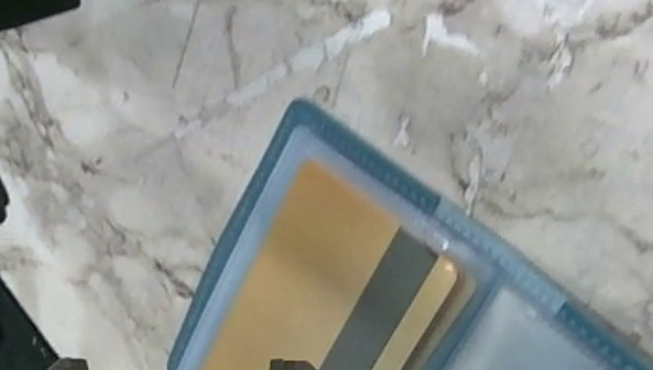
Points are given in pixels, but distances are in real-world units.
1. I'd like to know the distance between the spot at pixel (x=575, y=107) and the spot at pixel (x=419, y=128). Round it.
4 cm
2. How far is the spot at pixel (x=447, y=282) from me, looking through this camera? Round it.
19 cm
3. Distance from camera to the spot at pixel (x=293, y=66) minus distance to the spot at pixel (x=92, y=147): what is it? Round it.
-7 cm
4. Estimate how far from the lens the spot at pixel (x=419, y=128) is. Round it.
21 cm
